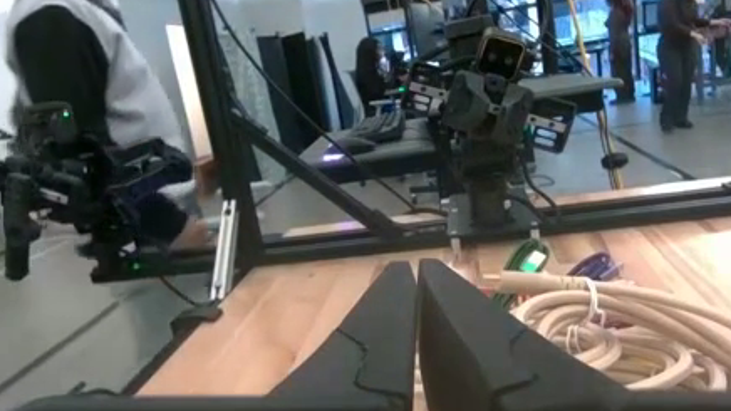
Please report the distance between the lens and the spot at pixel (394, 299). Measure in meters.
about 0.084 meters
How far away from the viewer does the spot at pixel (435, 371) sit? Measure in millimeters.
about 88 millimeters
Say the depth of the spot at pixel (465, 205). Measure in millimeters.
about 854 millimeters
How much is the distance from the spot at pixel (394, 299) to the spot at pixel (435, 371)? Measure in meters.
about 0.014 meters
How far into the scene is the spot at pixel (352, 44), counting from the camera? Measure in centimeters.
about 534.0 centimeters
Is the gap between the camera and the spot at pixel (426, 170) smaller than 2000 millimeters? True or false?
true
